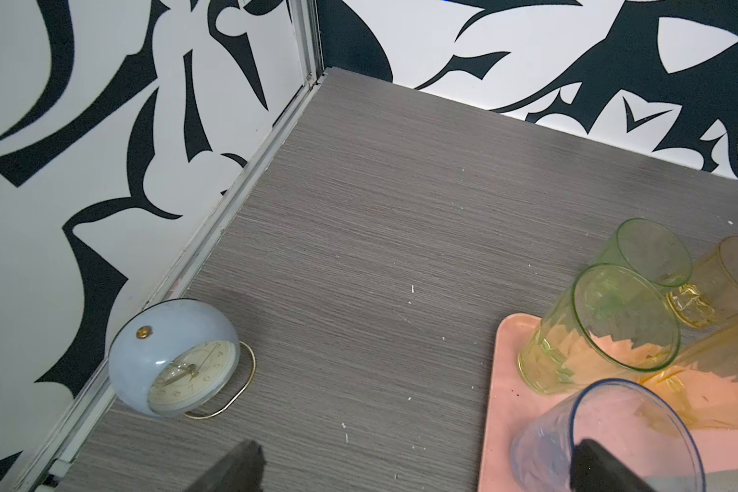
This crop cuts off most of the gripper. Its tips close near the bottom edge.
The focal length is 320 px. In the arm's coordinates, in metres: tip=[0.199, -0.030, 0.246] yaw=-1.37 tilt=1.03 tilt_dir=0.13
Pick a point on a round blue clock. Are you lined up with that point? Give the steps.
Round blue clock: at (175, 357)
Going straight down, the gripper lands at: (379, 485)
Offset right in the picture ≈ -0.162 m
Offset up in the picture ≈ 0.078 m
Picture right, in the arm's axes = (cos(yaw), sin(yaw)) = (cos(-1.37), sin(-1.37)) = (0.199, -0.980)
Picture up, in the arm's axes = (-sin(yaw), cos(yaw)) = (0.980, 0.199)
Move = offset right × picture right + offset up × picture up = -0.162 × (0.199, -0.980) + 0.078 × (0.980, 0.199) = (0.044, 0.174) m
New position = tip + move = (0.199, -0.030) + (0.044, 0.174) = (0.243, 0.144) m
Distance to move = √(0.044² + 0.174²) = 0.179 m
Lined up (within 0.02 m)? 0.179 ≥ 0.02, so no
